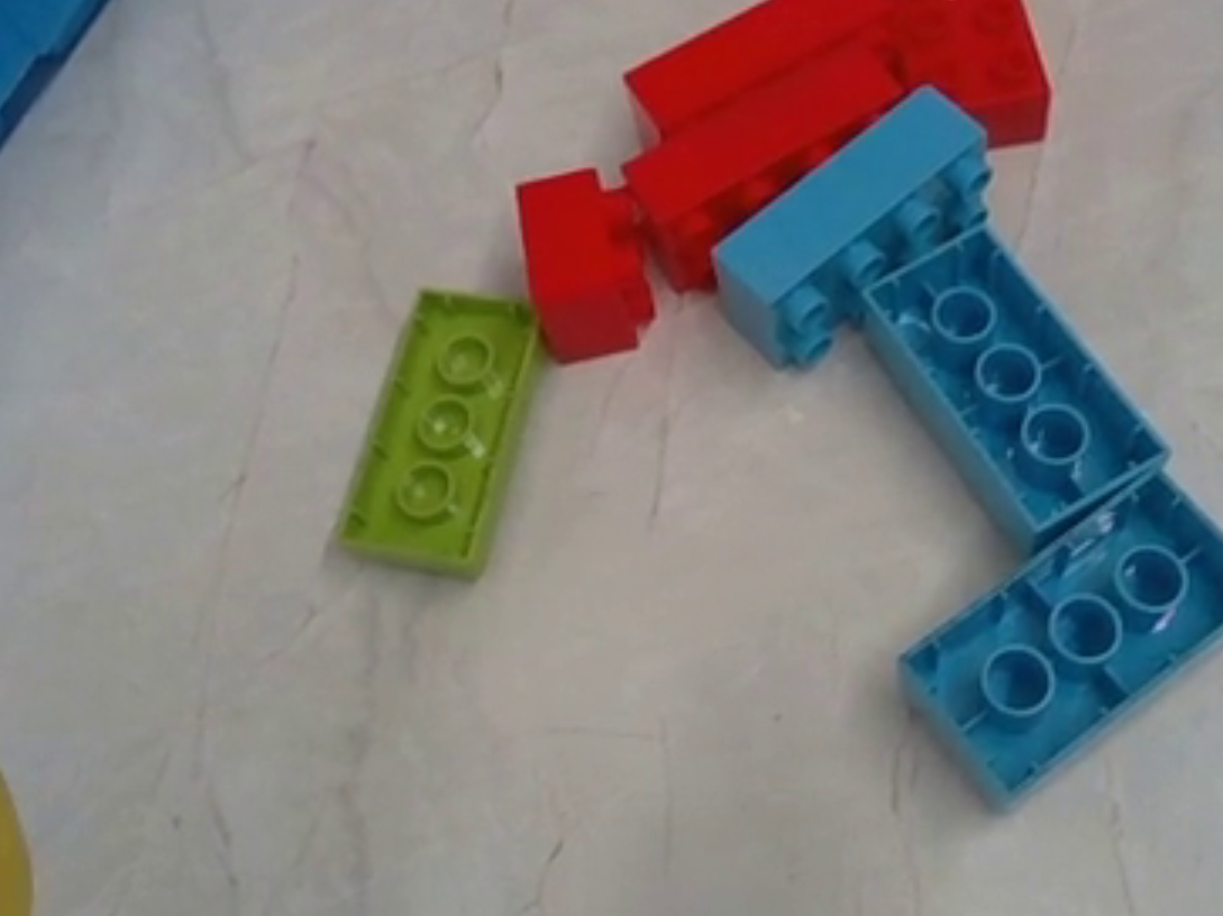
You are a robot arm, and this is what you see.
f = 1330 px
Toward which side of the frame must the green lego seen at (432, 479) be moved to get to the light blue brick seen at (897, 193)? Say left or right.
Right
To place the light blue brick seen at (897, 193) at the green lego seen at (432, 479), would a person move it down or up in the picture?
Down
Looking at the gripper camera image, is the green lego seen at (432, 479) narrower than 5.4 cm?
Yes
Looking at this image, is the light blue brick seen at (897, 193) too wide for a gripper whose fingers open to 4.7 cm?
No
